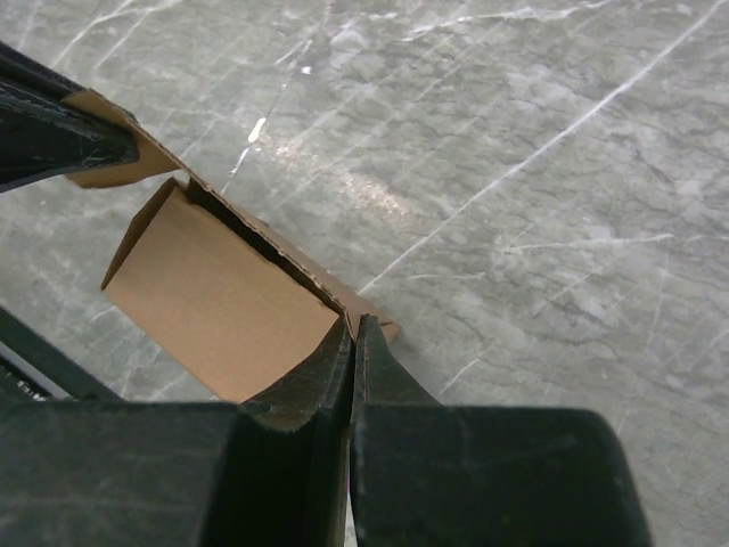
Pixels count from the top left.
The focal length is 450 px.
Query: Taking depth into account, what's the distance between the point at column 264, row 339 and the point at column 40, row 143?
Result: 10.1 cm.
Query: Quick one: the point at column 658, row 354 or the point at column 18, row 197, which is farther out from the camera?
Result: The point at column 18, row 197.
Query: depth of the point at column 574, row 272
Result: 25.8 cm.
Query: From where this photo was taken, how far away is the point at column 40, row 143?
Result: 14.6 cm.
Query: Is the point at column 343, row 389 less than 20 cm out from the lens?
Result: Yes.
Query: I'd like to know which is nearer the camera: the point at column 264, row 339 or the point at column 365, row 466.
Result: The point at column 365, row 466.
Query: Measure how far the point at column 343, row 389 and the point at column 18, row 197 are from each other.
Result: 36.4 cm.
